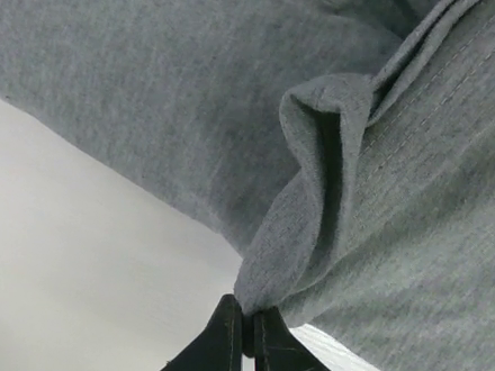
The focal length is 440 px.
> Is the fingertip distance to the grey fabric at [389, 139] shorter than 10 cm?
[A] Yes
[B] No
[A] Yes
